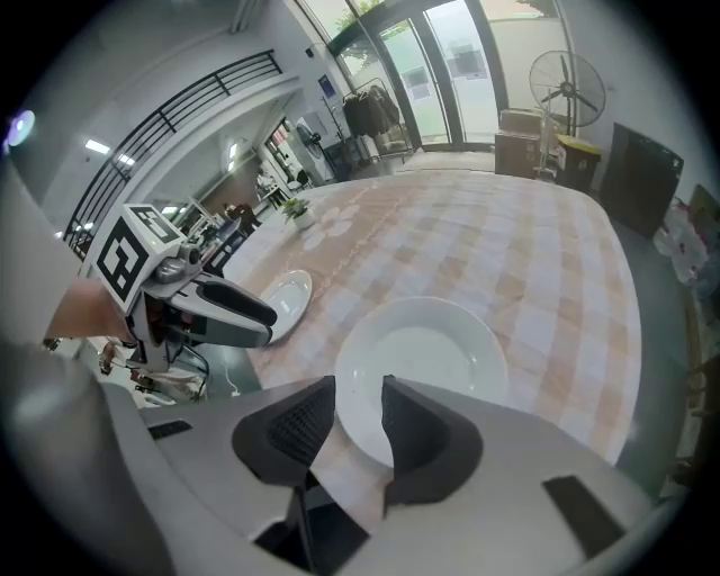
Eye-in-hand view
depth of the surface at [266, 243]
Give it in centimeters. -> About 55 centimeters
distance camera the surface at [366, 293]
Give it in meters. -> About 0.23 meters
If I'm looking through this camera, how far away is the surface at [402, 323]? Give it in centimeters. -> About 17 centimeters
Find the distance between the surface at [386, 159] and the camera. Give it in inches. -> About 119 inches
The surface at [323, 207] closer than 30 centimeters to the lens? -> No
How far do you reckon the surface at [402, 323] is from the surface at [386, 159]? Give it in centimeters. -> About 406 centimeters
